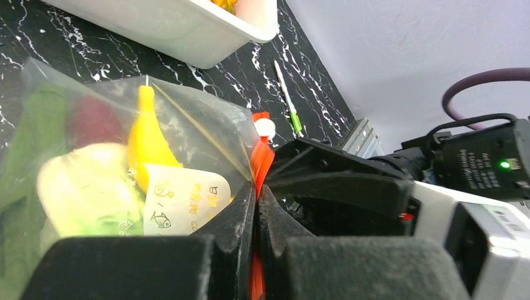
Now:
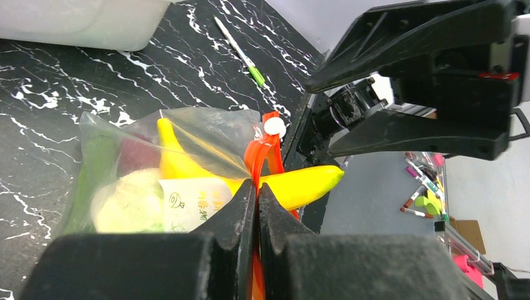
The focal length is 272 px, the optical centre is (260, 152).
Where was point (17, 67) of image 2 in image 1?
[103, 53]
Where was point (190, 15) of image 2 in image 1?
[254, 53]
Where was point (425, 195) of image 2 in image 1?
hidden
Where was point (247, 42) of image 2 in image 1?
[295, 90]
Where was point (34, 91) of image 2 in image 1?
[109, 77]
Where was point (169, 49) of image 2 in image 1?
[229, 76]
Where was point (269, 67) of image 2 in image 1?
[308, 118]
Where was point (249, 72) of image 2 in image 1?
[289, 116]
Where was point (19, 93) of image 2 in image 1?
[97, 75]
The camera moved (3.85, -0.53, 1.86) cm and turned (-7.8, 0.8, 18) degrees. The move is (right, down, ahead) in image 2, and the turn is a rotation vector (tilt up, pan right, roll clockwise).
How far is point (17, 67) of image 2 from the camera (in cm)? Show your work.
Match in image 1: (103, 53)
Lens distortion: small
With the camera's turn undone = (103, 53) rotated by (7.8, -0.8, -18) degrees = (60, 67)
Parallax in x = 60 − 17 = 43 px
Pixels from centre = 60 − 260 = -200 px
Depth = (focal length × move right − pixels from centre × move ahead) / parallax = (272 × 3.85 − (-200) × 1.86) / 43 = (1047.2 − (-372)) / 43 = 1419.2 / 43 = 33.0 cm
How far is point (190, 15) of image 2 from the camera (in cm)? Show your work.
Match in image 1: (254, 53)
Lens distortion: small
With the camera's turn undone = (254, 53) rotated by (7.8, -0.8, -18) degrees = (212, 17)
Parallax in x = 212 − 190 = 22 px
Pixels from centre = 212 − 260 = -48 px
Depth = (focal length × move right − pixels from centre × move ahead) / parallax = (272 × 3.85 − (-48) × 1.86) / 22 = (1047.2 − (-89.28)) / 22 = 1136.48 / 22 = 51.7 cm
